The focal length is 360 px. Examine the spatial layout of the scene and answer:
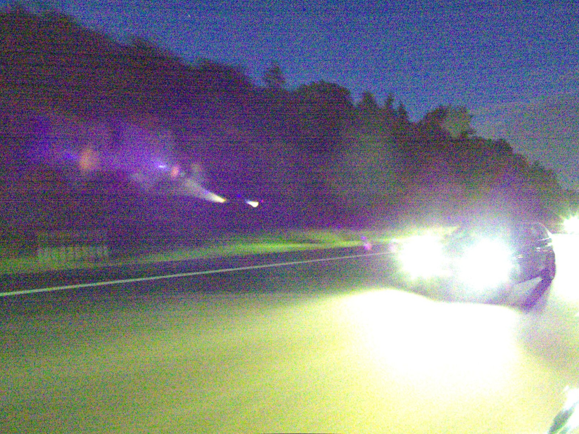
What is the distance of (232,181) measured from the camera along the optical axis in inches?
842

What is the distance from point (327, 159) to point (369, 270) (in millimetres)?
20479

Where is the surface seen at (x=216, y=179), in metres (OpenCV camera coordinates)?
(-4.16, -2.06, 20.56)

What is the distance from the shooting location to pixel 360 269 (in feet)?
32.4

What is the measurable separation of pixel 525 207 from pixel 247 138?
44.6 meters

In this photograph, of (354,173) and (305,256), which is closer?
(305,256)

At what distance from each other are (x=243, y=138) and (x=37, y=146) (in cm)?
1146

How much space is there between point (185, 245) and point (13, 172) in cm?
728

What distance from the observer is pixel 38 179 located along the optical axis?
14533 mm

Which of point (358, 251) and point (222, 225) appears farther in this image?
point (222, 225)

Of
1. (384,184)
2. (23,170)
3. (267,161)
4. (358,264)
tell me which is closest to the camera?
(358,264)

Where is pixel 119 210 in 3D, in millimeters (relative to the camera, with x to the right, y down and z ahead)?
(-7309, -278, 15663)

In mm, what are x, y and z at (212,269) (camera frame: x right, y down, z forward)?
(-2106, 1390, 9940)

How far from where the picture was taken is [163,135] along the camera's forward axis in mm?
19985

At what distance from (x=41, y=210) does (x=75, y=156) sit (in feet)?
11.8

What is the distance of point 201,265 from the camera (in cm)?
1066

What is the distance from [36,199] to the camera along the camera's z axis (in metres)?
14.2

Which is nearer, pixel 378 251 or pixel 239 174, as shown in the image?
pixel 378 251

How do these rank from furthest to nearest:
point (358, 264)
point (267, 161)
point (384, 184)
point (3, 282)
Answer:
point (384, 184) → point (267, 161) → point (358, 264) → point (3, 282)

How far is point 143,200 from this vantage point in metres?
16.6

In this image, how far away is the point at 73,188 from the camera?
15.3m

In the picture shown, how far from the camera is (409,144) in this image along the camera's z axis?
1691 inches

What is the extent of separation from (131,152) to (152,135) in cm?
192
